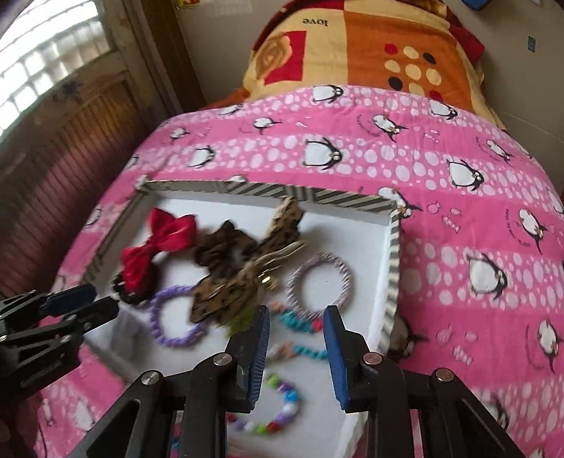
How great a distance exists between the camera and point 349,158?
292mm

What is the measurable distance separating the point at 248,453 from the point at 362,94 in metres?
0.46

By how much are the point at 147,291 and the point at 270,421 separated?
17.5 cm

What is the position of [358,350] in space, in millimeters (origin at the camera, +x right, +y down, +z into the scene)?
(28, 45, 79)

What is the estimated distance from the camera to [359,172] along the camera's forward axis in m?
0.28

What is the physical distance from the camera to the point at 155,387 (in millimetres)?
56

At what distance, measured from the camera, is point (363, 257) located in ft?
0.69

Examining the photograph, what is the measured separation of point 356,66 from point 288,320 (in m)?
0.44

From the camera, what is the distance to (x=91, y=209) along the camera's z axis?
0.47 metres

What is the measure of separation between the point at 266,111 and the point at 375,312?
364mm

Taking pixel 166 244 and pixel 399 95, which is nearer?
pixel 166 244

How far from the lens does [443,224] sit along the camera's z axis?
0.705 feet

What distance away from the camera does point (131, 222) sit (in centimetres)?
29.3

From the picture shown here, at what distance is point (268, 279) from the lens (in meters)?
0.21

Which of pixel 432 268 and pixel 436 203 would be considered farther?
pixel 436 203

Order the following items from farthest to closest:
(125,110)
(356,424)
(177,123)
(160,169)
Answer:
1. (125,110)
2. (177,123)
3. (160,169)
4. (356,424)

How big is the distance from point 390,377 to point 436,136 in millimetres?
340

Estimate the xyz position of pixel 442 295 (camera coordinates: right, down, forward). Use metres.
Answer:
(0.141, 0.056, 0.172)

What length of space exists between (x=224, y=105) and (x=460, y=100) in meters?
0.52

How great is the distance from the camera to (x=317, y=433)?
126 mm

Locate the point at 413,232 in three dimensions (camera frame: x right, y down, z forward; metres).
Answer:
(0.132, 0.001, 0.218)

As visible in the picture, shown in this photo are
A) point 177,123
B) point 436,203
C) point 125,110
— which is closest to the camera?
point 436,203

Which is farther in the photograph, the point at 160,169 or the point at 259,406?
the point at 160,169
